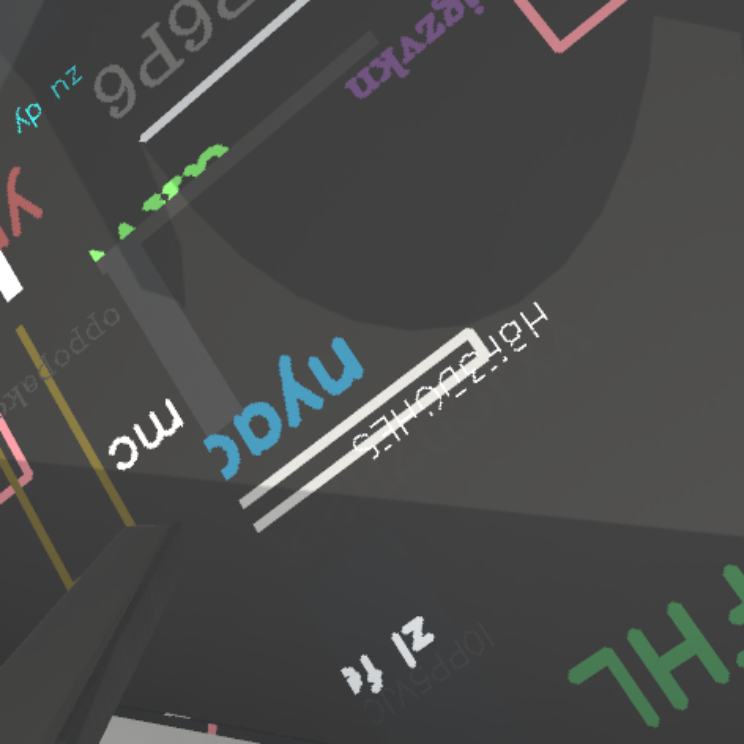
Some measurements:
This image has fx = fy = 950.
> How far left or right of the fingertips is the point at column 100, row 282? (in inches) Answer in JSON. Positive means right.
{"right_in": -3}
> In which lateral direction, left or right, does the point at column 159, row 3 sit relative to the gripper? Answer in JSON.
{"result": "left"}
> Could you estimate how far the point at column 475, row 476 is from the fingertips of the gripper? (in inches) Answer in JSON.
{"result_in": 1}
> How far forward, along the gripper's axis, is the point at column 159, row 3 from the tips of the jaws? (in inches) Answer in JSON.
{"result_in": 3}
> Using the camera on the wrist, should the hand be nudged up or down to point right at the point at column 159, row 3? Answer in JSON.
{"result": "up"}
